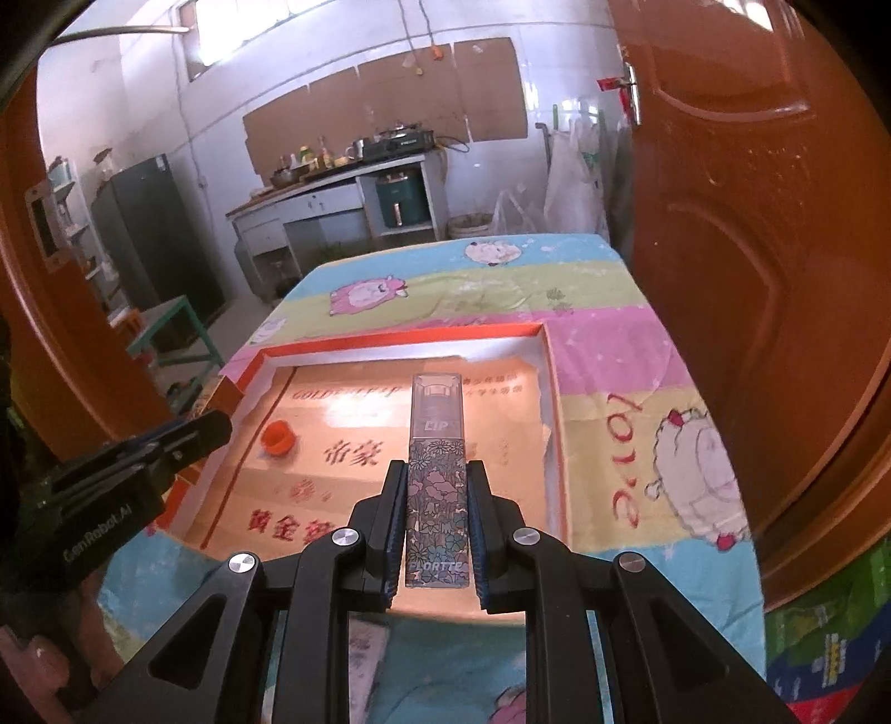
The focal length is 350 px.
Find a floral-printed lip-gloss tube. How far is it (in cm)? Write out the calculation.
Location: (437, 478)
Edges: (408, 481), (466, 481)
Size in the image = 466 - 408 = 58 px
True size: about 1.9 cm
Distance from the camera = focal length * true size / size in the image = 350 * 1.9 / 58 = 11.5 cm
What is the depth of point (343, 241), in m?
1.908
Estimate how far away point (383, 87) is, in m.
1.414
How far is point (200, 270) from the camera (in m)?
2.187
